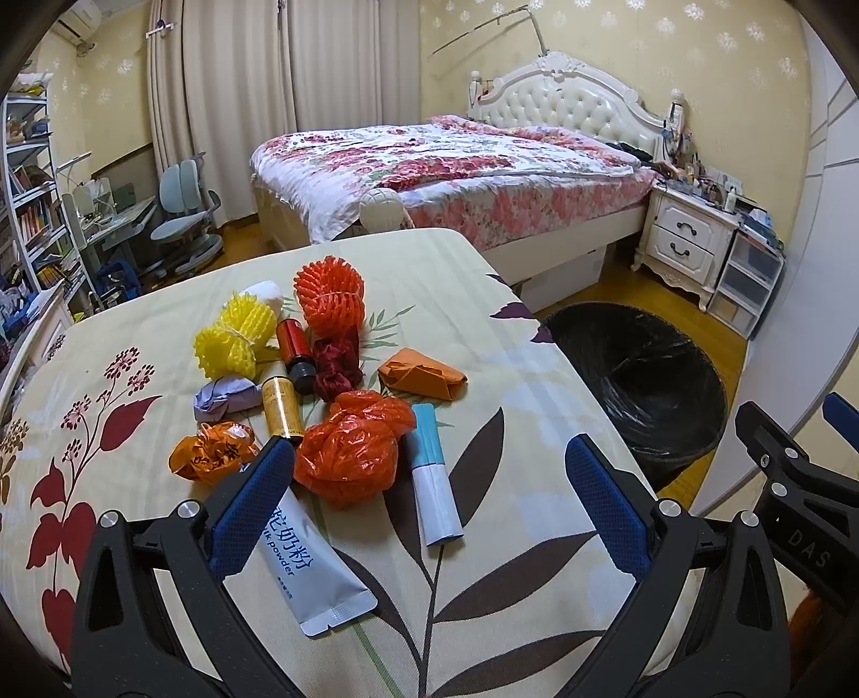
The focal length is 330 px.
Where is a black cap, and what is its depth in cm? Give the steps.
Location: (302, 374)
Edge pixels: (302, 361), (302, 395)
Span in pixels = 395 − 361 = 34 px
True span ≈ 2.4 cm
Distance = focal length × true span ÷ span in pixels = 330 × 2.4 ÷ 34 = 23.3 cm
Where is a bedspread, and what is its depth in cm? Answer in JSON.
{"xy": [502, 611], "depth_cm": 12.2}
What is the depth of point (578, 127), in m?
1.81
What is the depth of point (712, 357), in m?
1.13
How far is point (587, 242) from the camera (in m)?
1.26
